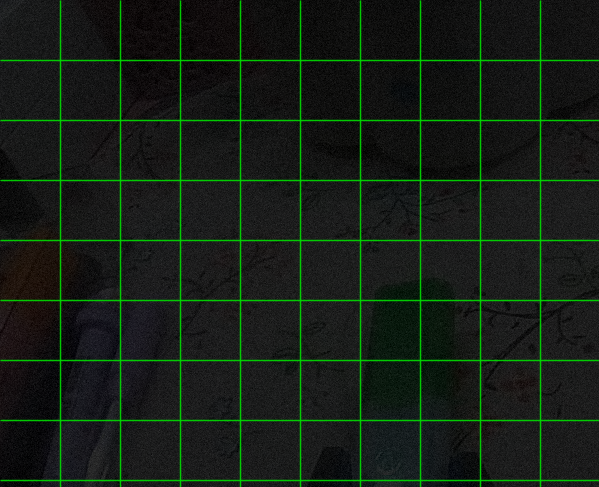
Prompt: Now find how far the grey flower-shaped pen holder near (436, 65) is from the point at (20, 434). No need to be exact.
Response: about 0.19 m

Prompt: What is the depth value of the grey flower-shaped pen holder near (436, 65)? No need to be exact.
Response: about 0.22 m

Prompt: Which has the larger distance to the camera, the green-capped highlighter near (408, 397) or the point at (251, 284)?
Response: the point at (251, 284)

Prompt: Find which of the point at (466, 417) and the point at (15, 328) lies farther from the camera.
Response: the point at (15, 328)

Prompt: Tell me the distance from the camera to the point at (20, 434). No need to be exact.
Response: about 0.22 m

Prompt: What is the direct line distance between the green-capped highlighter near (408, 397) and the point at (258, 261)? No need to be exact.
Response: about 0.13 m

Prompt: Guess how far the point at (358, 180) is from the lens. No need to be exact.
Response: about 0.28 m

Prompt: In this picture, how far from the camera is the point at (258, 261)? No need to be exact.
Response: about 0.26 m

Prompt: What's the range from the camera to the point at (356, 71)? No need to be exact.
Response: about 0.25 m

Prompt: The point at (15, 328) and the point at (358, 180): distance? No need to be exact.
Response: about 0.14 m

